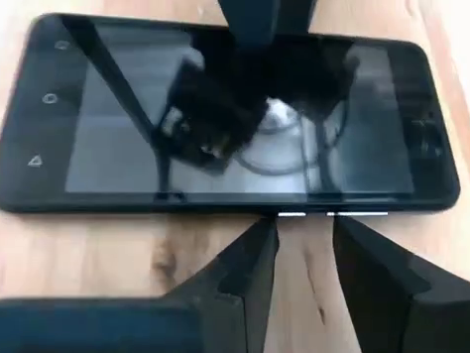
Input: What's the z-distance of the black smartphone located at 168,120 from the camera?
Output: It's about 110 mm away.
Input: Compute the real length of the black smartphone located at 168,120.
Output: About 154 mm, I think.
